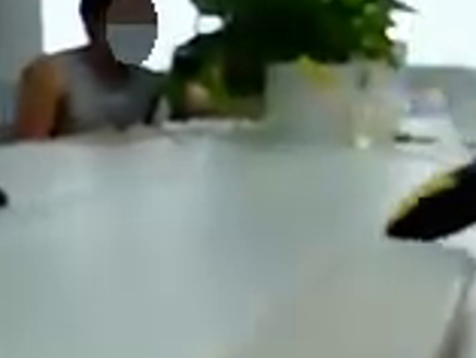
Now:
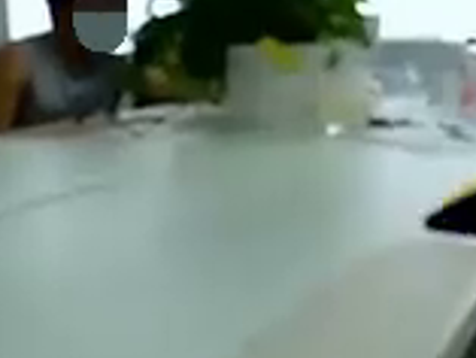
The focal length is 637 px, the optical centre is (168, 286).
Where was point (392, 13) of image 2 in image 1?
[418, 41]
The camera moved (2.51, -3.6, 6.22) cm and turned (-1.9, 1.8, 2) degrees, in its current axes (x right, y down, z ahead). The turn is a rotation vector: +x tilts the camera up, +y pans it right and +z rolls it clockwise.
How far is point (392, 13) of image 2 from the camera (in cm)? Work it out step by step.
Match in image 1: (418, 41)
Lens distortion: too large to triangulate
Depth by eye: about 228.1 cm
